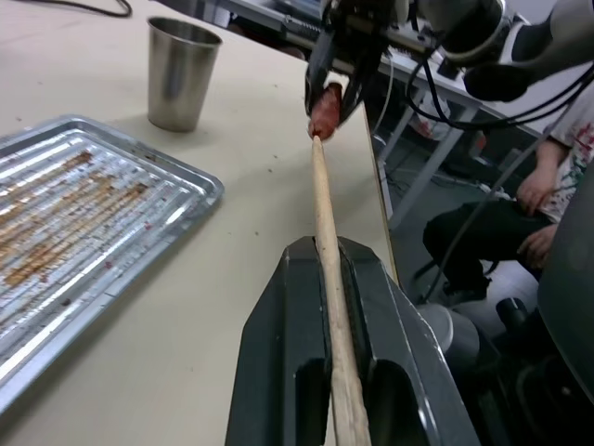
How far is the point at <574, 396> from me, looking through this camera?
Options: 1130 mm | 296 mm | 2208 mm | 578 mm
296 mm
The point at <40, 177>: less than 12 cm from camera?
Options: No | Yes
No
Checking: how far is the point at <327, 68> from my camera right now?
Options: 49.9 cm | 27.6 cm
27.6 cm
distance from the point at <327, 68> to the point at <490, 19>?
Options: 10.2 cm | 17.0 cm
17.0 cm
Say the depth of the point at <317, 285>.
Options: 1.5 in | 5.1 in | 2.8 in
2.8 in
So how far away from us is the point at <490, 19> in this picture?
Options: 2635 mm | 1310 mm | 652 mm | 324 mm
324 mm
